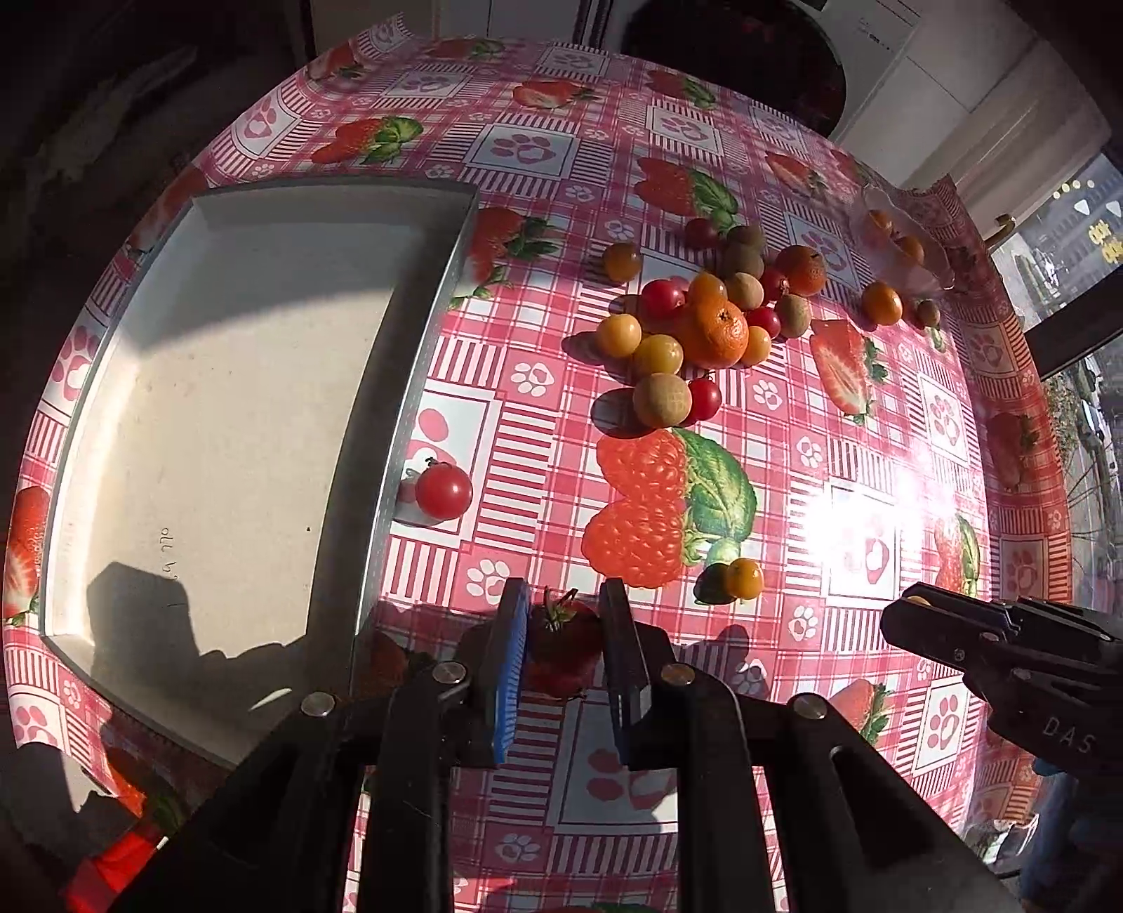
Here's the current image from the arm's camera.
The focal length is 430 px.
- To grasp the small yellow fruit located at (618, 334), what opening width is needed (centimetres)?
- 2.3 cm
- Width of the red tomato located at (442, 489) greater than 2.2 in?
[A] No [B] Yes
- [A]
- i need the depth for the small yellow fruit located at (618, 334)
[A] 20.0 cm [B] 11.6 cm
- [A]
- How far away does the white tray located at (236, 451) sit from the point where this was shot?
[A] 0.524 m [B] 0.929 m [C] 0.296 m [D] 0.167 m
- [D]
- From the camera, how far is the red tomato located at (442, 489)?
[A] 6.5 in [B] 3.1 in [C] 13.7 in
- [A]
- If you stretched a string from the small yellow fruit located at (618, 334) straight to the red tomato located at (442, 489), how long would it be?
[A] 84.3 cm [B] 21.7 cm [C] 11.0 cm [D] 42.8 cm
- [C]
